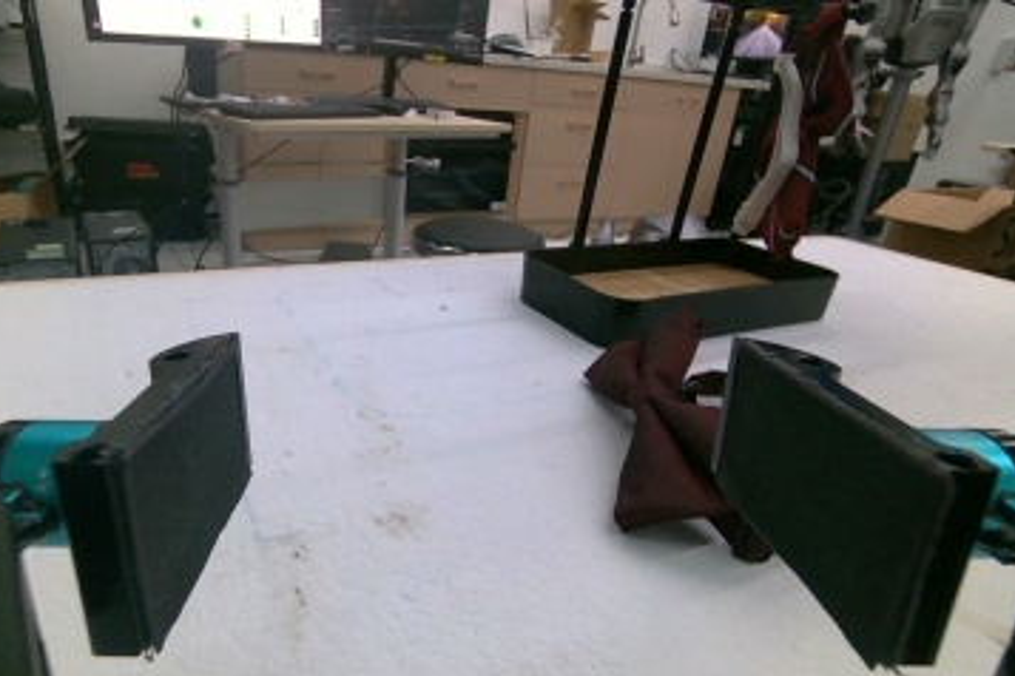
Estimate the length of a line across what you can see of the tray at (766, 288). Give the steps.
True size ≈ 20.1 cm
Edge pixels: (524, 300), (836, 280)
Size in pixels = sqrt((836 - 524)^2 + (300 - 280)^2) = 313 px
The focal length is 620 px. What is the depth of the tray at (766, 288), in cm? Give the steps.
Depth = focal length * true size / size in pixels = 620 * 20.1 / 313 = 39.8 cm
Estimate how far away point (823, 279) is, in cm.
38.8
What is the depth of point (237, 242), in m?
1.822
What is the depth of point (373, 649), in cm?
15.5
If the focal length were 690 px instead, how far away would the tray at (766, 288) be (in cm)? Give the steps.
Depth = focal length * true size / size in pixels = 690 * 20.1 / 313 = 44.3 cm
